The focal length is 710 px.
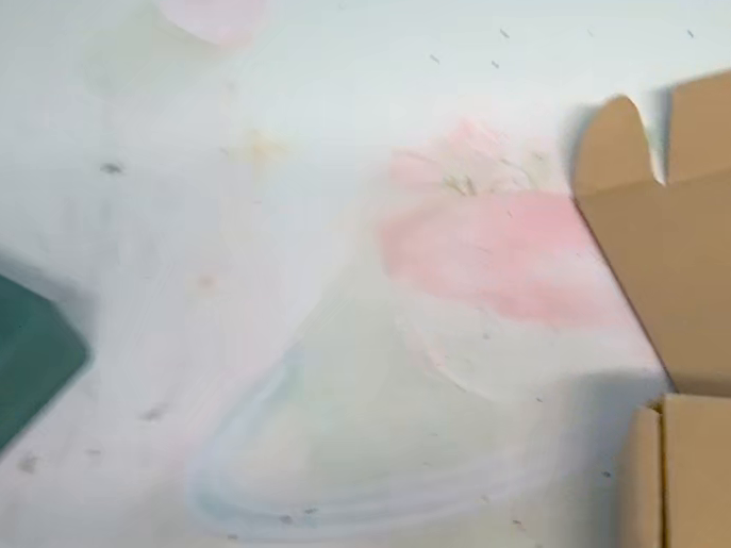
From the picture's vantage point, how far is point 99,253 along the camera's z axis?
0.357 metres

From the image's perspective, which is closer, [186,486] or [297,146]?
[186,486]

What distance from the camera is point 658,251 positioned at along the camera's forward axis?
1.100 ft

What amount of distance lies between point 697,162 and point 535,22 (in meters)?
0.128

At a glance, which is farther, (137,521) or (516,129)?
(516,129)

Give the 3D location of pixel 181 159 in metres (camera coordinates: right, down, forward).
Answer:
(-0.075, -0.043, 0.387)

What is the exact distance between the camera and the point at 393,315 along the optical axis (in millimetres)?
327

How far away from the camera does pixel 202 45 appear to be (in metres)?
0.433

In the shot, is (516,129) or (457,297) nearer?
(457,297)

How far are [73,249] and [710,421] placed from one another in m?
0.270

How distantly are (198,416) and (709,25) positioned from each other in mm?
360

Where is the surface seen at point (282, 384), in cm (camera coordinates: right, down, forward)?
(-3.1, 4.3, 31.1)

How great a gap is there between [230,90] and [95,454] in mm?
185

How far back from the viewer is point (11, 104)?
0.411 metres

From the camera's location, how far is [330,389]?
1.008ft

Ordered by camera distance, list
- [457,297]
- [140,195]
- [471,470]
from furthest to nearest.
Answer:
[140,195]
[457,297]
[471,470]

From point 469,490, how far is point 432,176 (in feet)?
0.517

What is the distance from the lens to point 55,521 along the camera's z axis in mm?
286

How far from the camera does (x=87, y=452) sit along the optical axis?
0.989 feet

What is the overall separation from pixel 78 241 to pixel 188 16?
141 millimetres

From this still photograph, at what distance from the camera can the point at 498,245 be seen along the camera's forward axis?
346 mm

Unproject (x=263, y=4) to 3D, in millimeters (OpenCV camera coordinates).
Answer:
(-43, -126, 452)

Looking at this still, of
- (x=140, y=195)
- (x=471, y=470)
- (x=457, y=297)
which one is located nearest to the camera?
(x=471, y=470)
